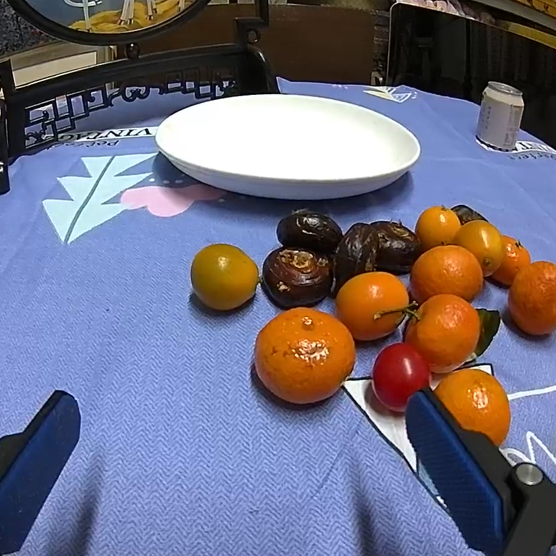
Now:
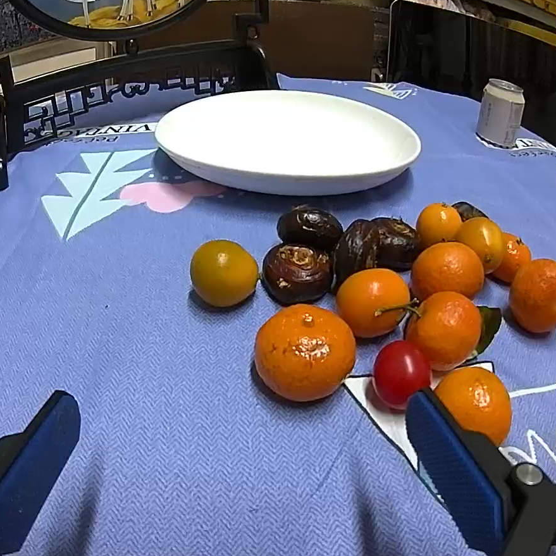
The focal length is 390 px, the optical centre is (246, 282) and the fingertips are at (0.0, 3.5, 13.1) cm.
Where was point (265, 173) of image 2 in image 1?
[266, 177]
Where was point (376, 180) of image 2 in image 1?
[375, 184]
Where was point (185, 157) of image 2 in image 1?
[186, 162]
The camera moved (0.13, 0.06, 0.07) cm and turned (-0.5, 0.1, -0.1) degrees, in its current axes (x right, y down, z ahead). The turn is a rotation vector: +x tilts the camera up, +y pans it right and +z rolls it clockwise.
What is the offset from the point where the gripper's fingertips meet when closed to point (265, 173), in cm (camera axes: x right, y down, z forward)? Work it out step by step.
Match in image 1: (266, 177)
Lens distortion: small
With the camera's turn undone = (266, 177) rotated by (0.5, -0.1, 0.1) degrees = (266, 173)
Parallax in x = 266 - 265 = 1 px, too small to triangulate
Estimated depth ≈ 26.1 cm
Right of the camera ≈ 1.3 cm
Down from the camera ≈ -7.5 cm
Offset = (right, down, depth) - fingertips = (1.3, -7.5, 26.1) - (0.0, 3.5, 13.1) = (1.3, -11.0, 13.0) cm
Would closing now pinch that exact spot? no
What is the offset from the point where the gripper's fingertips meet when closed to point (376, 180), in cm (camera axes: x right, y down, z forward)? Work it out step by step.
Match in image 1: (375, 184)
Lens distortion: small
With the camera's turn undone = (375, 184) rotated by (0.5, -0.1, 0.1) degrees = (375, 181)
Parallax in x = 375 - 376 = -1 px, too small to triangulate
Estimated depth ≈ 27.9 cm
Right of the camera ≈ 9.9 cm
Down from the camera ≈ -7.8 cm
Offset = (right, down, depth) - fingertips = (9.9, -7.8, 27.9) - (0.0, 3.5, 13.1) = (9.9, -11.3, 14.8) cm
Would closing now pinch that exact spot? no
